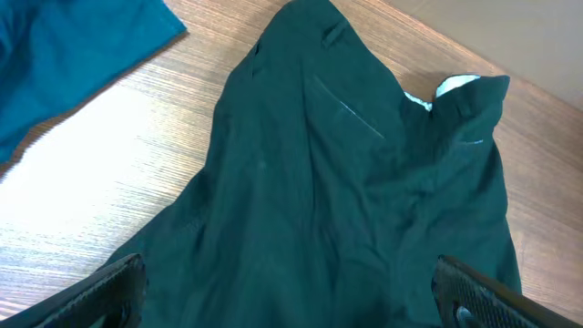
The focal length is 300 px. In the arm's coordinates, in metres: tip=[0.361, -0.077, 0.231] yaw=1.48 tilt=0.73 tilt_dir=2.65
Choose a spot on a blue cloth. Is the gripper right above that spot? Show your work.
Blue cloth: at (64, 55)
Going straight down, the gripper lands at: (217, 239)
Offset right in the image ≈ -0.160 m
Offset up in the image ≈ 0.177 m
Image right, in the arm's axes = (cos(yaw), sin(yaw)) = (cos(1.48), sin(1.48)) = (0.091, 0.996)
Image up, in the arm's axes = (-sin(yaw), cos(yaw)) = (-0.996, 0.091)
Move = offset right × image right + offset up × image up = -0.160 × (0.091, 0.996) + 0.177 × (-0.996, 0.091) = (-0.191, -0.143) m
Target = tip + move = (0.361, -0.077) + (-0.191, -0.143) = (0.170, -0.220) m
Distance to move = √((-0.191)² + (-0.143)²) = 0.239 m
Lined up (within 0.02 m)? 0.239 ≥ 0.02, so no
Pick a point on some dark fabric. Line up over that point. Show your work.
Dark fabric: at (355, 182)
Going straight down, the gripper lands at: (217, 239)
Offset right in the image ≈ 0.168 m
Offset up in the image ≈ 0.069 m
Image right, in the arm's axes = (cos(yaw), sin(yaw)) = (cos(1.48), sin(1.48)) = (0.091, 0.996)
Image up, in the arm's axes = (-sin(yaw), cos(yaw)) = (-0.996, 0.091)
Move = offset right × image right + offset up × image up = 0.168 × (0.091, 0.996) + 0.069 × (-0.996, 0.091) = (-0.053, 0.174) m
Target = tip + move = (0.361, -0.077) + (-0.053, 0.174) = (0.308, 0.097) m
Distance to move = √((-0.053)² + 0.174²) = 0.182 m
Lined up already (within 0.02 m)? 0.182 ≥ 0.02, so no
